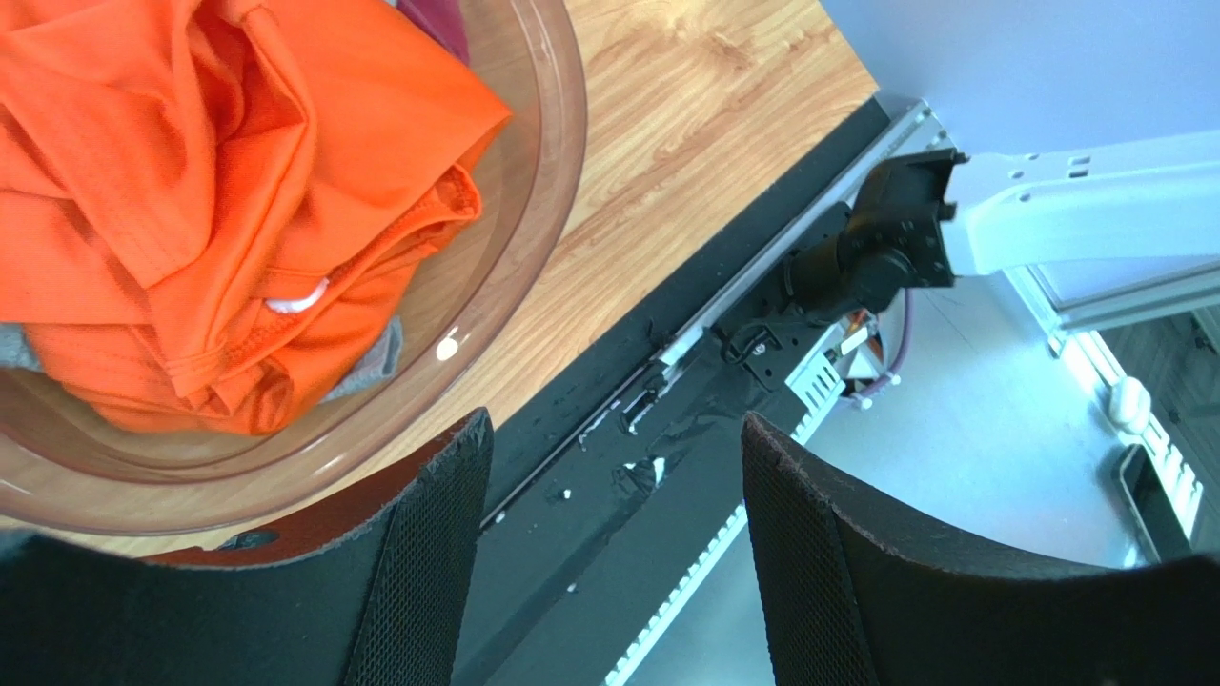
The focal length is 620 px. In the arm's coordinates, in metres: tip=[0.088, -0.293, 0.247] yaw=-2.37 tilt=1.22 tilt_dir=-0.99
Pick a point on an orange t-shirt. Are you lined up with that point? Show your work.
Orange t-shirt: pixel (243, 141)
Going straight down, the gripper lands at: (432, 490)
Gap right in the picture: about -0.107 m
Gap up in the picture: about 0.122 m
Picture right, in the arm's axes = (cos(yaw), sin(yaw)) = (cos(-2.37), sin(-2.37)) = (-0.717, -0.697)
Picture up, in the arm's axes = (-sin(yaw), cos(yaw)) = (0.697, -0.717)
Move = gap right * picture right + gap up * picture up = -0.107 * (-0.717, -0.697) + 0.122 * (0.697, -0.717) = (0.162, -0.013) m
Target = tip + move = (0.088, -0.293) + (0.162, -0.013) = (0.250, -0.306) m
Distance to move = sqrt(0.162^2 + (-0.013)^2) = 0.163 m
Lined up (within 0.02 m)? 0.163 >= 0.02, so no
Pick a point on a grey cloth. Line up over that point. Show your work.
Grey cloth: pixel (375, 370)
Going straight down, the gripper lands at: (432, 490)
Gap right in the picture: about -0.044 m
Gap up in the picture: about 0.048 m
Picture right, in the arm's axes = (cos(yaw), sin(yaw)) = (cos(-2.37), sin(-2.37)) = (-0.717, -0.697)
Picture up, in the arm's axes = (-sin(yaw), cos(yaw)) = (0.697, -0.717)
Move = gap right * picture right + gap up * picture up = -0.044 * (-0.717, -0.697) + 0.048 * (0.697, -0.717) = (0.065, -0.004) m
Target = tip + move = (0.088, -0.293) + (0.065, -0.004) = (0.153, -0.297) m
Distance to move = sqrt(0.065^2 + (-0.004)^2) = 0.065 m
Lined up before moving (within 0.02 m)? 0.065 >= 0.02, so no
